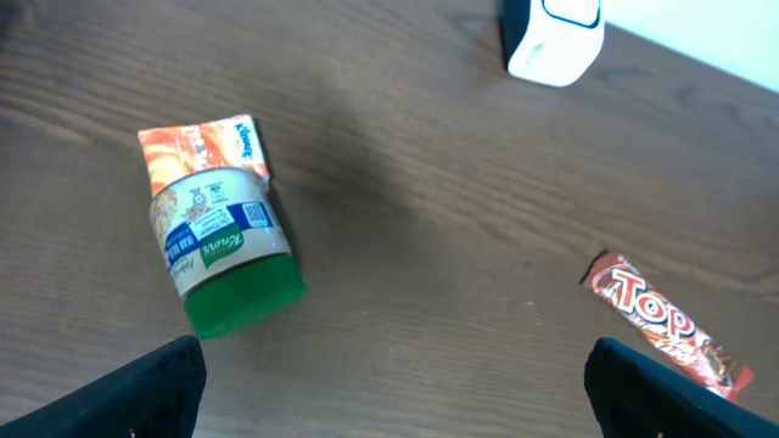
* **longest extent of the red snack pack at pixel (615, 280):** 17 centimetres
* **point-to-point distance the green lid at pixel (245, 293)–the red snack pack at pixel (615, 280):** 31 centimetres
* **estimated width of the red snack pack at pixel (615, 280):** 4 centimetres
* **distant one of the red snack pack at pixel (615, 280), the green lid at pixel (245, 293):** the red snack pack
